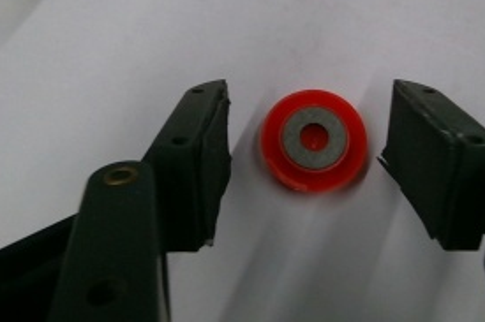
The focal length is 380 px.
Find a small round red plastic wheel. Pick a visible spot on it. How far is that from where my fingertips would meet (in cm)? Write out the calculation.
Where the fingertips would meet: at (316, 136), depth ~ 11.4 cm
Small round red plastic wheel: at (313, 132), depth ~ 10.7 cm
Forward = object depth - fingertip depth = 10.7 - 11.4 = -0.7 cm
Right of the fingertips ~ -0.1 cm
Down from the fingertips ~ -0.1 cm
Straight-line distance = sqrt(forward**2 + right**2 + down**2) = sqrt((-0.7)**2 + (-0.1)**2 + (-0.1)**2) = 0.7 cm
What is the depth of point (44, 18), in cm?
13.0
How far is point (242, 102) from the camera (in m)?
0.118
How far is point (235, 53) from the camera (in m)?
0.124
